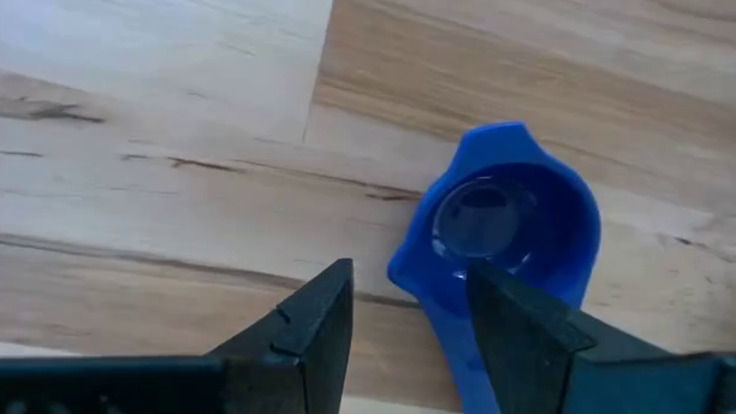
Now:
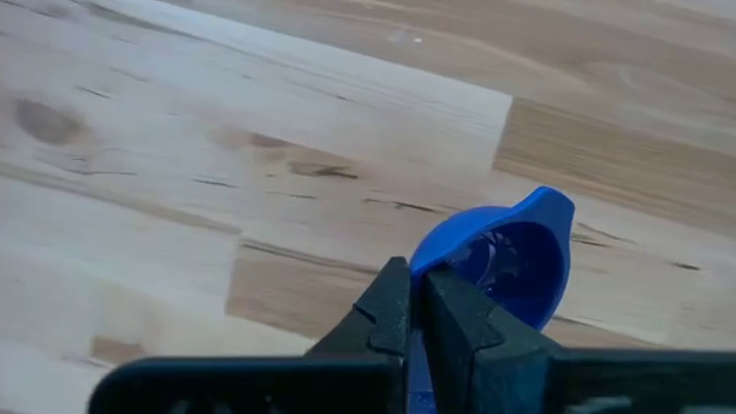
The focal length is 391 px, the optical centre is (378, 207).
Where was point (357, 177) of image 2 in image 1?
[103, 121]
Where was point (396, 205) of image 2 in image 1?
[173, 162]
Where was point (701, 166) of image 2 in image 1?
[606, 95]
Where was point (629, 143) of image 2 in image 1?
[510, 61]
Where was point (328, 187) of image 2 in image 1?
[60, 138]
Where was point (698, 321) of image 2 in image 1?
[591, 296]
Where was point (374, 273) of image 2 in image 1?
[160, 262]
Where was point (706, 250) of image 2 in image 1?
[606, 209]
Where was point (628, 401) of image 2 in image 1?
on the gripper
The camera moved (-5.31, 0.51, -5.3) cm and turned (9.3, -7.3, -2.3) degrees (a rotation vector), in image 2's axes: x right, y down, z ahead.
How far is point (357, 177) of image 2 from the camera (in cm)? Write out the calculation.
In image 1: (103, 121)
Lens distortion: small
With the camera's turn undone = (103, 121) rotated by (-9.3, 7.3, 2.3) degrees = (179, 181)
Parallax in x = 179 − 357 = -178 px
Pixels from centre = 179 − 378 = -199 px
Depth = (focal length × move right − pixels from centre × move ahead) / parallax = (391 × (-5.31) − (-199) × (-5.3)) / (-178) = (-2076.21 − 1054.7) / (-178) = -3130.91 / (-178) = 17.6 cm
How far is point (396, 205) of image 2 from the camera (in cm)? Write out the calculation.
In image 1: (173, 162)
Lens distortion: small
With the camera's turn undone = (173, 162) rotated by (-9.3, 7.3, 2.3) degrees = (235, 220)
Parallax in x = 235 − 396 = -161 px
Pixels from centre = 235 − 378 = -143 px
Depth = (focal length × move right − pixels from centre × move ahead) / parallax = (391 × (-5.31) − (-143) × (-5.3)) / (-161) = (-2076.21 − 757.9) / (-161) = -2834.11 / (-161) = 17.6 cm
